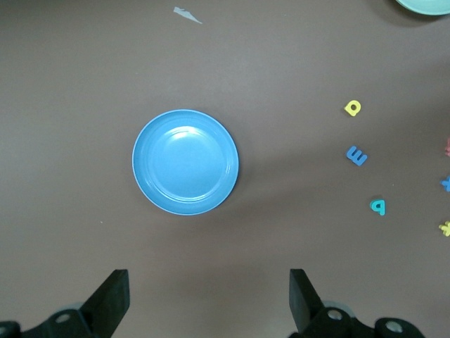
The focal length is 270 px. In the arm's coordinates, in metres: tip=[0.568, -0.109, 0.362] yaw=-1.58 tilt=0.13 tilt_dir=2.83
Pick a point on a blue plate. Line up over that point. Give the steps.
Blue plate: pixel (185, 153)
Going straight down, the gripper lands at: (229, 164)
Gap right in the picture ≈ -0.084 m
Gap up in the picture ≈ 0.021 m
Picture right, in the arm's axes = (cos(yaw), sin(yaw)) = (cos(-1.58), sin(-1.58)) = (-0.009, -1.000)
Picture up, in the arm's axes = (-sin(yaw), cos(yaw)) = (1.000, -0.009)
Move = gap right × picture right + gap up × picture up = -0.084 × (-0.009, -1.000) + 0.021 × (1.000, -0.009) = (0.022, 0.084) m
New position = tip + move = (0.568, -0.109) + (0.022, 0.084) = (0.590, -0.025) m
Length of the move = √(0.022² + 0.084²) = 0.087 m
Already lined up (within 0.02 m)? 0.087 ≥ 0.02, so no
